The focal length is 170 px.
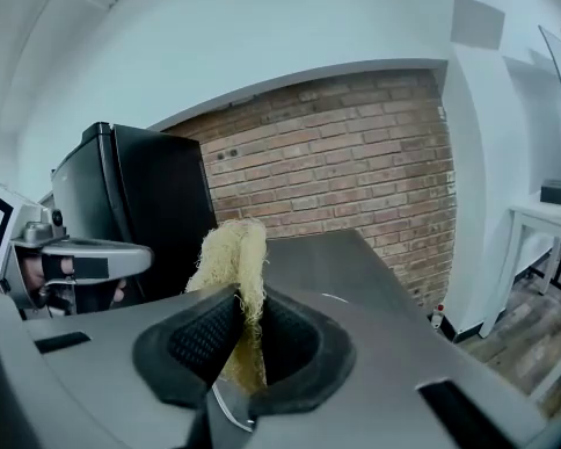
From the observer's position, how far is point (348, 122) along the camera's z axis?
0.675 meters

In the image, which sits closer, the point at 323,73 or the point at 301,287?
the point at 301,287

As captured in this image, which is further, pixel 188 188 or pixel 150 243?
pixel 188 188

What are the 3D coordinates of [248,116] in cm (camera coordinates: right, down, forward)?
(-13.6, -49.4, 69.7)

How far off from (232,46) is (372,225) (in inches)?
39.61

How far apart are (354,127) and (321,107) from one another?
0.547 feet

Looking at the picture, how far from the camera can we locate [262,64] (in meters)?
0.505

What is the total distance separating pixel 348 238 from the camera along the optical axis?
711 mm

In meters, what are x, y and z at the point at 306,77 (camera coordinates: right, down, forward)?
(0.127, -0.576, 0.554)

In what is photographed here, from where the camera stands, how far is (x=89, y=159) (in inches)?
8.34

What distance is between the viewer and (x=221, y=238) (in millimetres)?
125

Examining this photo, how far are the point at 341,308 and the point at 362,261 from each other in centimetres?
20.8

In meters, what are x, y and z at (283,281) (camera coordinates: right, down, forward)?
(0.011, 0.167, 0.517)

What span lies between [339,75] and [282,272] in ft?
2.782

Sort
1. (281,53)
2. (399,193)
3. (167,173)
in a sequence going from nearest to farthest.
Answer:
(167,173) < (281,53) < (399,193)

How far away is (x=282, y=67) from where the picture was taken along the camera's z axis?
0.506 meters

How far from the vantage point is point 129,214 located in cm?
27.7

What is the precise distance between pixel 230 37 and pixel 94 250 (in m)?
0.888

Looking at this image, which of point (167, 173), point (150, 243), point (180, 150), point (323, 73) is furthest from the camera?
point (323, 73)

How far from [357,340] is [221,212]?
75.6 cm

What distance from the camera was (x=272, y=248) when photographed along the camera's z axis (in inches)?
29.69

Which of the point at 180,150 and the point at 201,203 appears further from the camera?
the point at 201,203

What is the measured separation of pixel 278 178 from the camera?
30.39 inches
